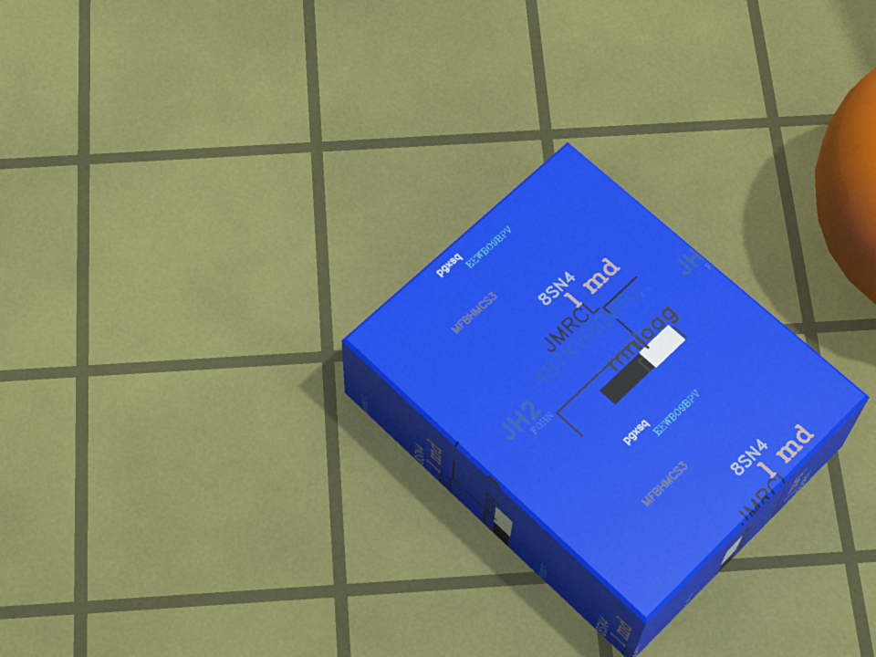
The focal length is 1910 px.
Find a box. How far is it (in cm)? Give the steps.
Location: (599, 396)
Opposite edges: (449, 246), (755, 535)
Size in the image = √((755 − 449)² + (535 − 246)²) = 421 px
Real size ≈ 8.9 cm
Depth = focal length × real size / size in the image = 1910 × 8.9 / 421 = 40.4 cm
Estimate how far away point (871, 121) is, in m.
0.40
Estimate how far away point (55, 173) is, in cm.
44.6
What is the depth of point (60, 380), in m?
0.42
